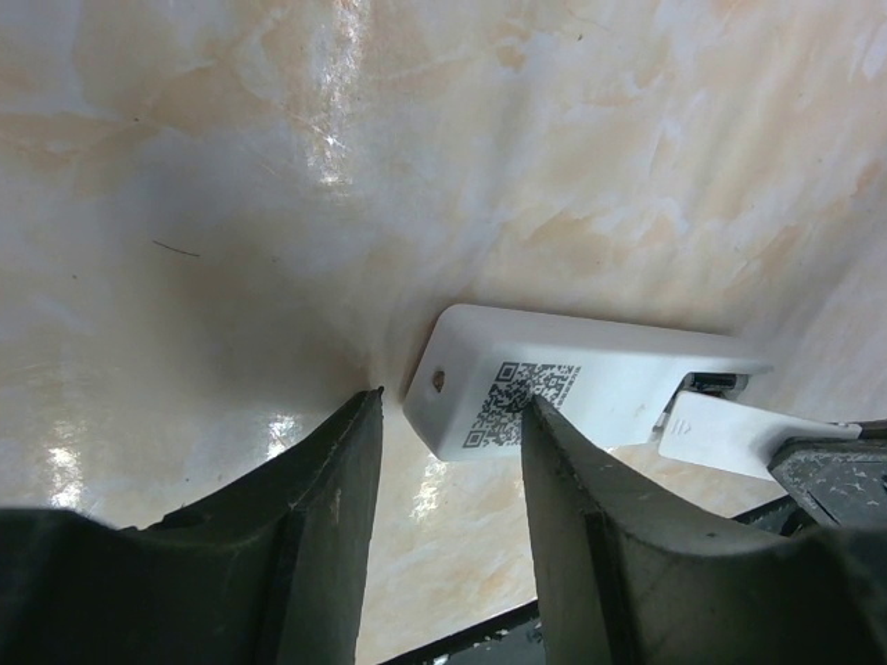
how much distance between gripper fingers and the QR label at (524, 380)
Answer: roughly 21 millimeters
